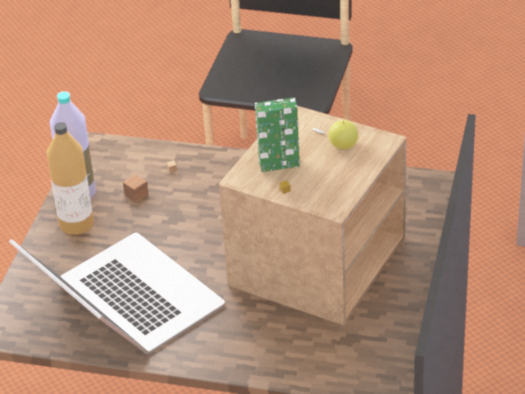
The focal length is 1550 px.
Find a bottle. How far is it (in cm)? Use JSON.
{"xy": [70, 182], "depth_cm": 380.4}
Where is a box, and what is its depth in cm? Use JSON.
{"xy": [277, 135], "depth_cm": 350.4}
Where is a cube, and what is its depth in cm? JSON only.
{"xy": [135, 188], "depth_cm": 397.0}
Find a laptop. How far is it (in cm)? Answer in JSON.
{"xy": [138, 292], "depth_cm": 371.7}
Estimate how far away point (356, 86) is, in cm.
582.4
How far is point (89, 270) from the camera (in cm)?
378.8
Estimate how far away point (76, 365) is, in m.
3.572
